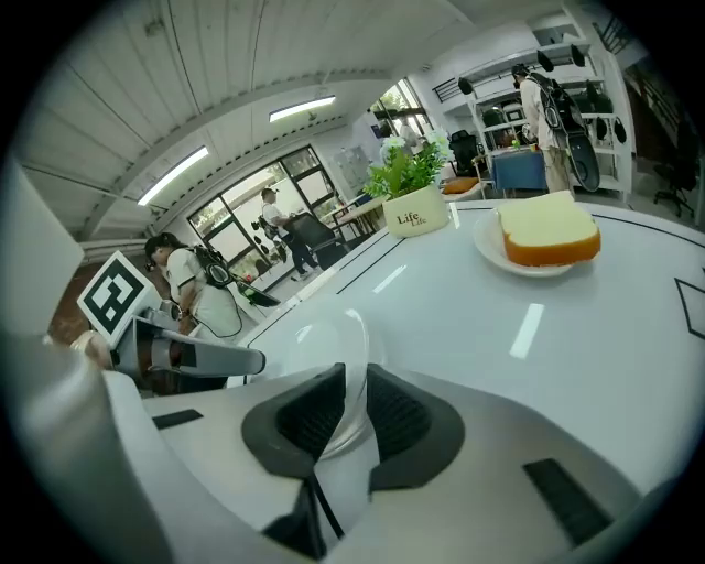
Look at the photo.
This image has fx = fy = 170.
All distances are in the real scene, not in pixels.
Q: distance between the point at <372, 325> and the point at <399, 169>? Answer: 266 mm
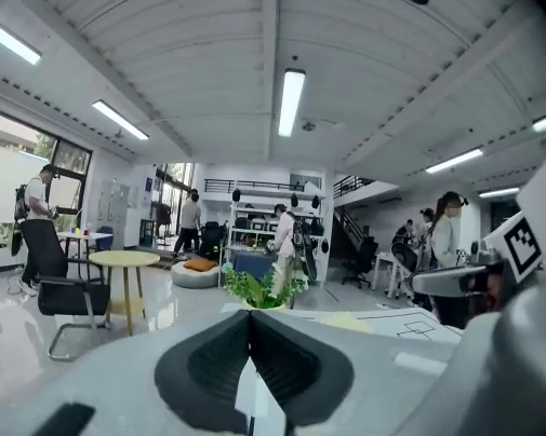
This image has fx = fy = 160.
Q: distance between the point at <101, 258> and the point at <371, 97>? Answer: 3424 mm
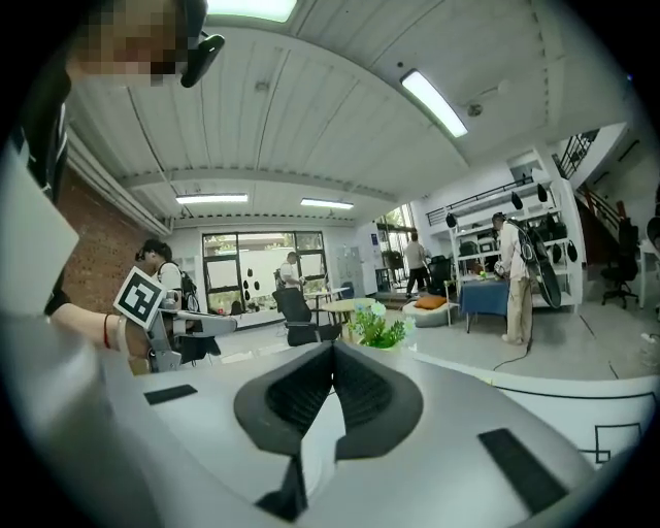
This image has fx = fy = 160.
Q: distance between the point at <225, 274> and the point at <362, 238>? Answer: 4215 mm
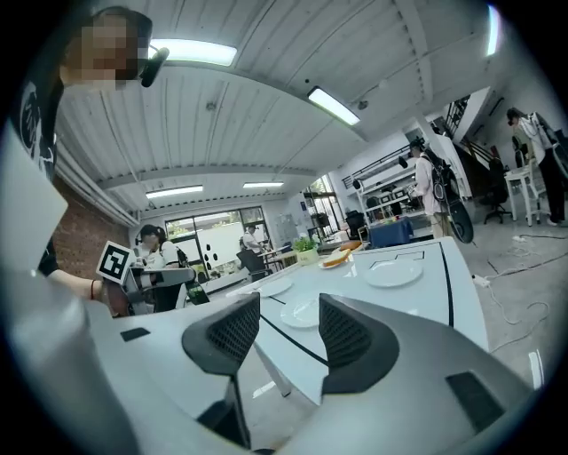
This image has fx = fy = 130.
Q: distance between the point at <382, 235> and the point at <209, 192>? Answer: 4367 mm
